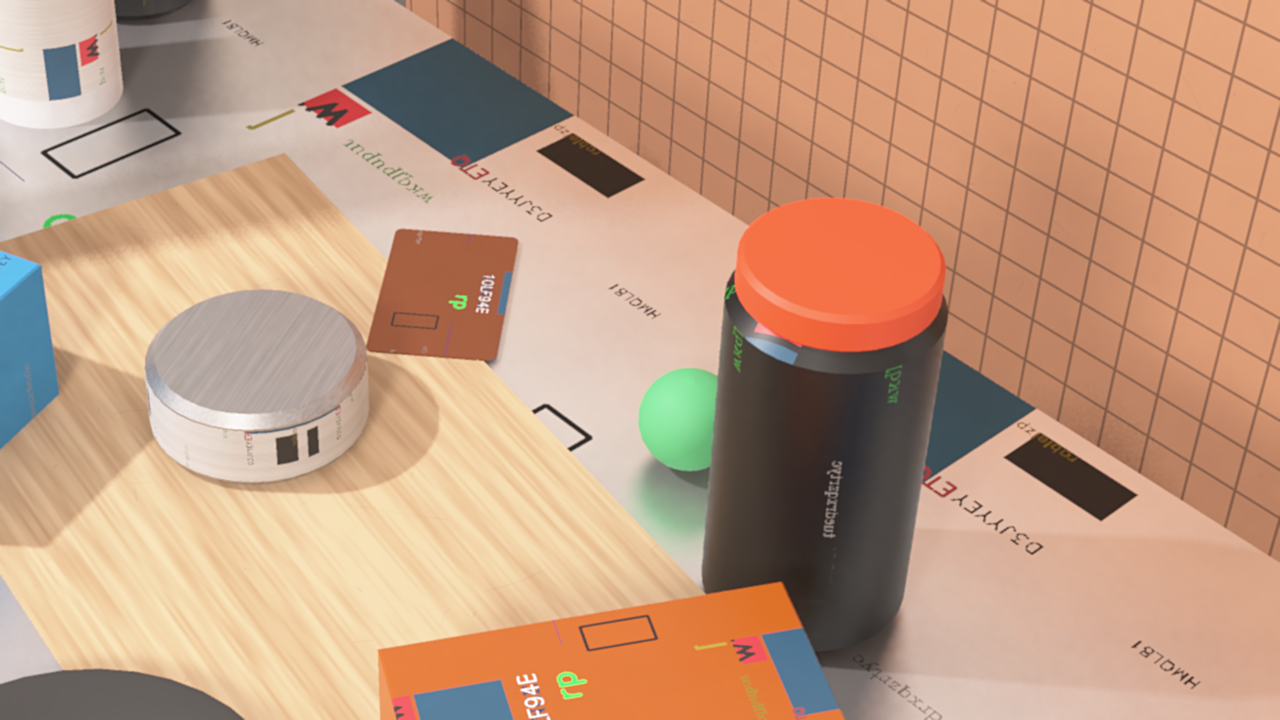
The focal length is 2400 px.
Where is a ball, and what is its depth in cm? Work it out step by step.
Position in the image: (680, 418)
Edge pixels: (672, 467), (680, 368)
Span in the image = sqrt((680 - 672)^2 + (467 - 368)^2) = 99 px
Real span ≈ 3.8 cm
Distance = focal length * real span / span in the image = 2400 * 3.8 / 99 = 92.1 cm
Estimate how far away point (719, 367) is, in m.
0.815
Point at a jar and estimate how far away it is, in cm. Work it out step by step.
Position in the image: (825, 412)
Edge pixels: (715, 406), (928, 439)
Span in the image = sqrt((928 - 715)^2 + (439 - 406)^2) = 216 px
Real span ≈ 7.3 cm
Distance = focal length * real span / span in the image = 2400 * 7.3 / 216 = 81.1 cm
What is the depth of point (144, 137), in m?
1.096
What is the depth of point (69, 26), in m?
1.070
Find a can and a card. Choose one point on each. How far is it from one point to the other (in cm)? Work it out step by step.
Can: pixel (257, 386), depth ≈ 90.6 cm
Card: pixel (443, 295), depth ≈ 101.1 cm
Difference in the image plane ≈ 7.2 cm
Depth difference = 101.1 - 90.6 = 10.5 cm
Straight-line distance = sqrt(difference in the image plane^2 + depth difference^2) = sqrt(7.2^2 + 10.5^2) = 12.7 cm
